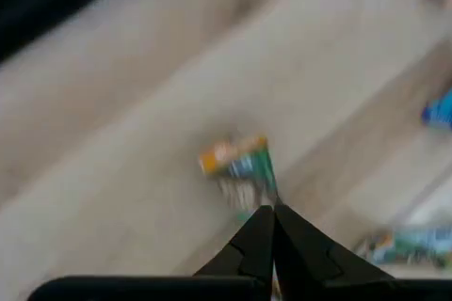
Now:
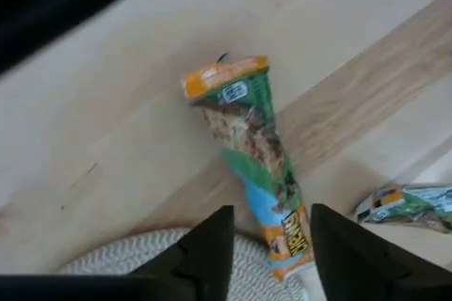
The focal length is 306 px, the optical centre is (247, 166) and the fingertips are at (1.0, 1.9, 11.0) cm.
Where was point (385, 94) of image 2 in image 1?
[368, 153]
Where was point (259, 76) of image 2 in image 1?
[261, 151]
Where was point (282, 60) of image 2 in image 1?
[281, 131]
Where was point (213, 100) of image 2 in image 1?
[225, 172]
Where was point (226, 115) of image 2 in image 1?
[237, 184]
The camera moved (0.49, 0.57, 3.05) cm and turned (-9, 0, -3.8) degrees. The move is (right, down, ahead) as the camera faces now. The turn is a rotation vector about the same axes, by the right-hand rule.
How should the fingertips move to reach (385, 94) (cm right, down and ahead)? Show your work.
Same point in image 1: (368, 153)
Lens distortion: small, but the point shifts too little to triangulate reliably
Estimated depth ~ 18.2 cm
Right of the camera = (x - centre x) * depth / focal length = (385 - 247) * 18.2 / 306 = 8.2 cm
Down from the camera = (y - centre y) * depth / focal length = (94 - 166) * 18.2 / 306 = -4.3 cm
From the fingertips = (right, down, depth) - fingertips = (8.2, -4.3, 18.2) - (1.0, 1.9, 11.0) = (7.2, -6.2, 7.2) cm
Would the fingertips close on that exact spot? no
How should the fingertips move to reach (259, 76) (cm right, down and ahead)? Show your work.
Same point in image 1: (261, 151)
Lens distortion: small
Corrected for the turn = (261, 151) rotated by (9, 0, 3.8) degrees = (264, 103)
Disparity in y = 103 - 76 = 27 px
Pixels from centre = 103 - 166 = -63 px
Depth = (focal length * move down - pixels from centre * move ahead) / disparity = (306 * 0.57 - (-63) * 3.05) / 27 = (174.42 - (-192.15)) / 27 = 366.57 / 27 = 13.6 cm
Right of the camera = (x - centre x) * depth / focal length = (259 - 247) * 13.6 / 306 = 0.5 cm
Down from the camera = (y - centre y) * depth / focal length = (76 - 166) * 13.6 / 306 = -4.0 cm
From the fingertips = (right, down, depth) - fingertips = (0.5, -4.0, 13.6) - (1.0, 1.9, 11.0) = (-0.5, -5.9, 2.6) cm
Would the fingertips close on that exact spot? no
